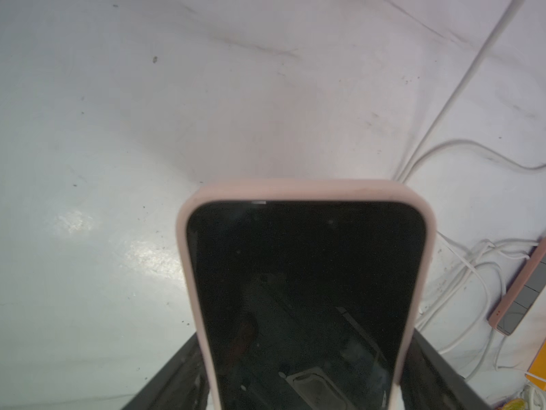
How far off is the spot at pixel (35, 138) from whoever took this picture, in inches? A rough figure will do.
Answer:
5 in
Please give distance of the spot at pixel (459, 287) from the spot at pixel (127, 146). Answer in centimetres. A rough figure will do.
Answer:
37 cm
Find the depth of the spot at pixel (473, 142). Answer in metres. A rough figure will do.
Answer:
0.21 m
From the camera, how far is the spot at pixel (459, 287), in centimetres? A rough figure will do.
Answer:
27 cm
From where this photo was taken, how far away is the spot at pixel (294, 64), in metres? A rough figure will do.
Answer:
0.14 m
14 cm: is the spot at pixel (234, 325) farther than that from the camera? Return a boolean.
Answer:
false
